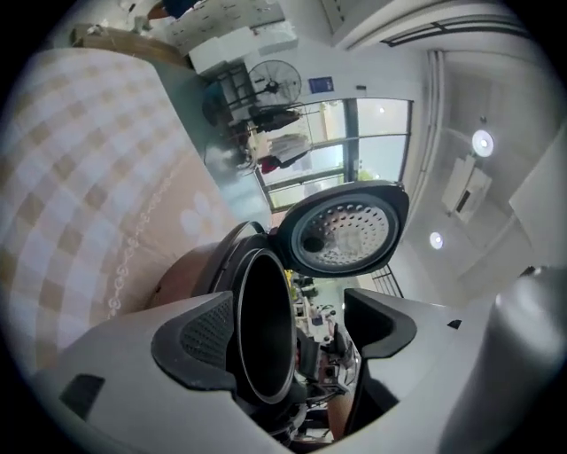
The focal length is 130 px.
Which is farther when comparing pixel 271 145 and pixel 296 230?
pixel 271 145

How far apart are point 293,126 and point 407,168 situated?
12.051ft

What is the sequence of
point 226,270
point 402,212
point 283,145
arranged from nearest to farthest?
point 226,270 → point 402,212 → point 283,145

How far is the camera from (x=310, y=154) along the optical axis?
306.2 cm

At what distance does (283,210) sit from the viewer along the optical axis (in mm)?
4130

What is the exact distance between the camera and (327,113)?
92.92 inches

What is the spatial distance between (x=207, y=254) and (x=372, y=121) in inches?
156.79

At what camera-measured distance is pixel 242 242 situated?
172 mm

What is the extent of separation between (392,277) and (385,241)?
5211 millimetres

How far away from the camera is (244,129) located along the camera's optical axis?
2088 millimetres

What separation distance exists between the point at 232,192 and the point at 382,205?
7.074 ft

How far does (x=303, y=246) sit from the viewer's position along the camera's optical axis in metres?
0.287

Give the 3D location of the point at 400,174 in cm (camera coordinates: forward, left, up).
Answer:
(345.3, -359.5, 169.1)

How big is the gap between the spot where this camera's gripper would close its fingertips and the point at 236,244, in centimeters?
9.6

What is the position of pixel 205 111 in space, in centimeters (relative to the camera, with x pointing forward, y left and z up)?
(141.2, 119.9, 167.7)

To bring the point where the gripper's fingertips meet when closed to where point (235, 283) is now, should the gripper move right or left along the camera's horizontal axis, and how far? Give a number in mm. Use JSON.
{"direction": "left", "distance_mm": 63}

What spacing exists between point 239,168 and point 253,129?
772 millimetres

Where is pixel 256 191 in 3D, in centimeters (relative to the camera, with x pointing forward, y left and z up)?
(316.3, 77.9, 86.2)

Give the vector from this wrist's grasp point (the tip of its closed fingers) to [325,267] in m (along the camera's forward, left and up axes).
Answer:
(0.219, -0.086, -0.051)

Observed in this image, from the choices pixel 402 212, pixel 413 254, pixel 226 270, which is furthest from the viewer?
pixel 413 254

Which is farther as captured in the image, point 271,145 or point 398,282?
point 398,282

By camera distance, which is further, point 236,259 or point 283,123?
point 283,123

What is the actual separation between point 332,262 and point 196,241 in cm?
33.2

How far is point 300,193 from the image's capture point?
12.586 ft

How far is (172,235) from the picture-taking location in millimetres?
217

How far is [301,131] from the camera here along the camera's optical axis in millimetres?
2500

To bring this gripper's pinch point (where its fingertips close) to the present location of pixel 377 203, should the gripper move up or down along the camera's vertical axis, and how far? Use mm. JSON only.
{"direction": "up", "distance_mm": 92}
